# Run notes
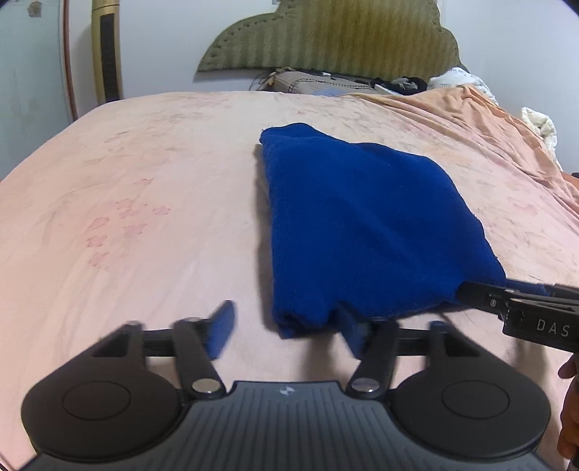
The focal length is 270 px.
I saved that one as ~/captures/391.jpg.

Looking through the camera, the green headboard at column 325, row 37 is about 117.8 centimetres away.
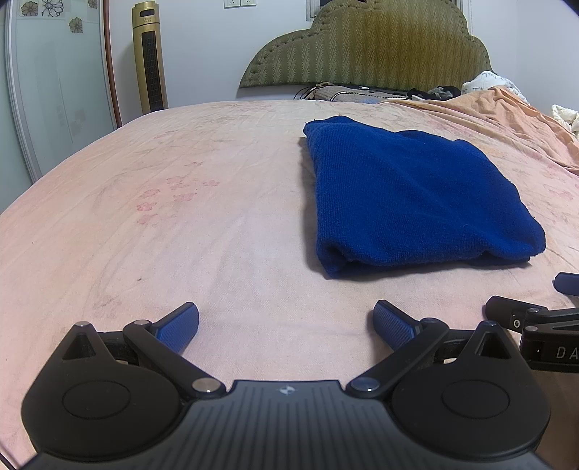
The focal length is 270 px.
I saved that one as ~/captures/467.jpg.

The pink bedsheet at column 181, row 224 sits 21.5 centimetres from the camera.
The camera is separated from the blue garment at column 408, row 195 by 18.9 centimetres.
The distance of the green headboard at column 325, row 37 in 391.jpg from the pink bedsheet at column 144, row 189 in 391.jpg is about 145.3 centimetres.
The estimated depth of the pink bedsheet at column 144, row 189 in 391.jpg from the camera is 27.2 centimetres.
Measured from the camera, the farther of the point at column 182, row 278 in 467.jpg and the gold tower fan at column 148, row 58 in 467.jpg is the gold tower fan at column 148, row 58 in 467.jpg.
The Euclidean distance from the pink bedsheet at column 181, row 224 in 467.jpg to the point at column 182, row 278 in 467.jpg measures 6.4 centimetres.
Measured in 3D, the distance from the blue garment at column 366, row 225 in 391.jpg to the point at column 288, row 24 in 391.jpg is 143.2 centimetres.
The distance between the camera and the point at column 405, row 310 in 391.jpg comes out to 17.1 centimetres.
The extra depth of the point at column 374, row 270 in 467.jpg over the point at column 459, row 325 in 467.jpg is 3.8 centimetres.
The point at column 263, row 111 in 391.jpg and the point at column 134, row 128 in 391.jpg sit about 25.9 centimetres from each other.
